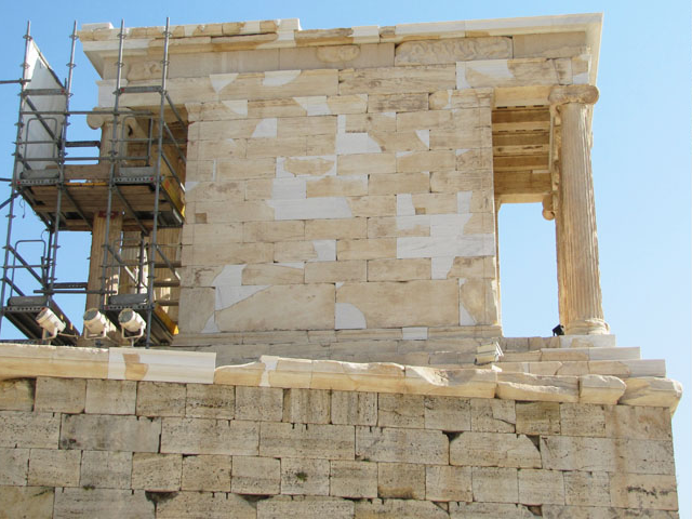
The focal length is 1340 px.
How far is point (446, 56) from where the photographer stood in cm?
2081

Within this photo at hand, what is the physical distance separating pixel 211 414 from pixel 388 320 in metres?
4.17

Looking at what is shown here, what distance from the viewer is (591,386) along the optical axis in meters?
16.0

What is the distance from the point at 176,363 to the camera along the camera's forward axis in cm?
1580

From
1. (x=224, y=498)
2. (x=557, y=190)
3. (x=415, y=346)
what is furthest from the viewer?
(x=557, y=190)

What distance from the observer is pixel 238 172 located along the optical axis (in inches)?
805

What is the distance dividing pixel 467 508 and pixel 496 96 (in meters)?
7.45

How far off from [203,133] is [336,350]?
435 cm

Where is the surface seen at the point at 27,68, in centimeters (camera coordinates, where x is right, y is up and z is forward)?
(-503, 302, 2119)

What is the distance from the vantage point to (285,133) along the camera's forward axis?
67.4 feet

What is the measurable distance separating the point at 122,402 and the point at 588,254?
7470 millimetres

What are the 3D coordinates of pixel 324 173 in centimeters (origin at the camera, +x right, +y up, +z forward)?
(-32, 129, 2019)

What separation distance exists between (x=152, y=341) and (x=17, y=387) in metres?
6.48

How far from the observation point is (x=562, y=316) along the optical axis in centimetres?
2261

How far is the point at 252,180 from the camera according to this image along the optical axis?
801 inches

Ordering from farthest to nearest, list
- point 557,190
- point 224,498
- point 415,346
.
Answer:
point 557,190 → point 415,346 → point 224,498

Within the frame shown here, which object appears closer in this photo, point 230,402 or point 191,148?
point 230,402

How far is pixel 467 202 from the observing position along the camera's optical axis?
19.7 metres

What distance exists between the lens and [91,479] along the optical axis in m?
15.4

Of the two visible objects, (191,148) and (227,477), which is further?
(191,148)

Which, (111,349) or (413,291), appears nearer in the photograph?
(111,349)

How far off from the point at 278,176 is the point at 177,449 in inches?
234

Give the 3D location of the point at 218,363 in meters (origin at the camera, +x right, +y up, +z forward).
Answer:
(-1.71, -1.40, 18.02)
